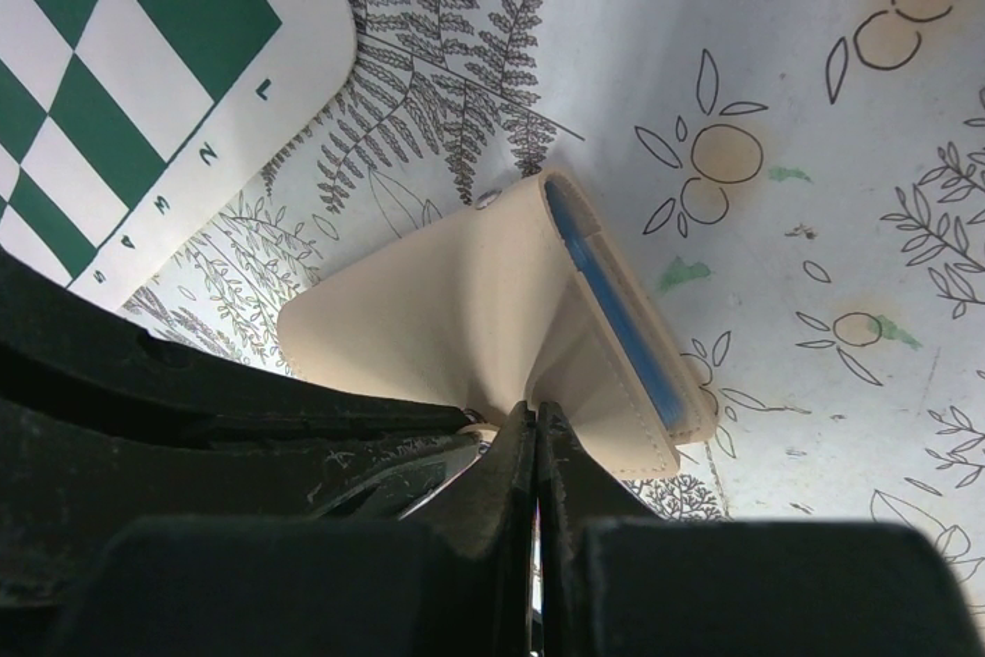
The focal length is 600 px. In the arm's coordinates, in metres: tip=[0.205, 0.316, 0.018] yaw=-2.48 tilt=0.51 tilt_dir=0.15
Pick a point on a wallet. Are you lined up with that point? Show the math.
Wallet: pixel (493, 313)
Going straight down, the gripper lands at: (563, 380)
Gap right in the image ≈ -0.012 m
Gap up in the image ≈ 0.025 m
Image right, in the arm's axes = (cos(yaw), sin(yaw)) = (cos(-2.48), sin(-2.48)) = (-0.789, -0.614)
Image up, in the arm's axes = (-sin(yaw), cos(yaw)) = (0.614, -0.789)
Move = gap right · image right + gap up · image up = -0.012 · (-0.789, -0.614) + 0.025 · (0.614, -0.789) = (0.025, -0.012) m
New position = tip + move = (0.205, 0.316) + (0.025, -0.012) = (0.230, 0.304) m
Distance to move = √(0.025² + (-0.012)²) = 0.028 m
Lined up (within 0.02 m)? 0.028 ≥ 0.02, so no
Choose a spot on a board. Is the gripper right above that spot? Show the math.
Board: pixel (128, 103)
Going straight down, the gripper lands at: (563, 380)
Gap right in the image ≈ -0.136 m
Gap up in the image ≈ 0.058 m
Image right, in the arm's axes = (cos(yaw), sin(yaw)) = (cos(-2.48), sin(-2.48)) = (-0.789, -0.614)
Image up, in the arm's axes = (-sin(yaw), cos(yaw)) = (0.614, -0.789)
Move = gap right · image right + gap up · image up = -0.136 · (-0.789, -0.614) + 0.058 · (0.614, -0.789) = (0.143, 0.038) m
New position = tip + move = (0.205, 0.316) + (0.143, 0.038) = (0.348, 0.354) m
Distance to move = √(0.143² + 0.038²) = 0.148 m
Lined up (within 0.02 m)? 0.148 ≥ 0.02, so no
